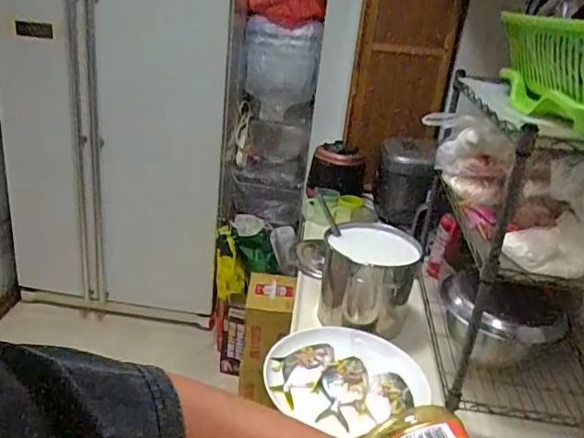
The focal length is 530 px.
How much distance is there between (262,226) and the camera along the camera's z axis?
2274 mm

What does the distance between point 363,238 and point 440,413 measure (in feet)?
2.308

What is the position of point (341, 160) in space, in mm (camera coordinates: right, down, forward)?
(159, -190, 1742)

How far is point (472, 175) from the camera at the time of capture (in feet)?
3.481

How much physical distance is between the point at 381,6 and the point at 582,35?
78.9 cm

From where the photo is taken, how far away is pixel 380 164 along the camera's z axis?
1.749 meters

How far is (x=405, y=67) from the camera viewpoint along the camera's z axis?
5.779ft

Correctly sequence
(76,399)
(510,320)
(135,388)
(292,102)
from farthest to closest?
(292,102) > (510,320) > (135,388) > (76,399)

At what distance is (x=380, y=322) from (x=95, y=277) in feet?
5.555

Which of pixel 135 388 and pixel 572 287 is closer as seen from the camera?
pixel 135 388

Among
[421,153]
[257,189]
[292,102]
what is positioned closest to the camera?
[421,153]

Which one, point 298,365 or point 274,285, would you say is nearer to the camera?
point 298,365

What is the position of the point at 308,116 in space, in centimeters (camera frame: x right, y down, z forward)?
(6.6, -42.4, 222.4)

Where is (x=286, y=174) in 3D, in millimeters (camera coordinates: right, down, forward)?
(-24, -203, 2414)

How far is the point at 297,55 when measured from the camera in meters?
1.962

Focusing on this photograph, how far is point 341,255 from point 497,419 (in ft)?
1.361

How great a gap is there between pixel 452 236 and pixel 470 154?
0.213 meters

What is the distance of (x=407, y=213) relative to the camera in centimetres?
170.4

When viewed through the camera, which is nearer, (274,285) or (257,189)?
(274,285)

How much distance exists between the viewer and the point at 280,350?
105.1 cm

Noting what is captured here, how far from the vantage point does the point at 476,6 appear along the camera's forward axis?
1589mm

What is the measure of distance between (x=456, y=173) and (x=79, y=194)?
1.780 meters

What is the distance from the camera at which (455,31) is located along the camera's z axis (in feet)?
5.270
